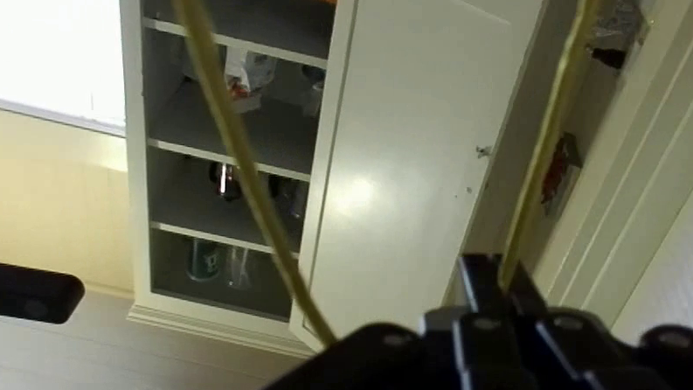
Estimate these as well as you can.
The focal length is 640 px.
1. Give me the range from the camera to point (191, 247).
186 centimeters
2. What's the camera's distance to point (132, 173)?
162 centimeters
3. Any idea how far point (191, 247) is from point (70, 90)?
59 centimeters
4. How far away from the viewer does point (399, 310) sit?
145 centimeters
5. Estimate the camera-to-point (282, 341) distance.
188 centimeters
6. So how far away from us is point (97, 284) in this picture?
238 centimeters
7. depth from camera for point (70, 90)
193 centimeters
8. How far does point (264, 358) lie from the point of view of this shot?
214 centimeters
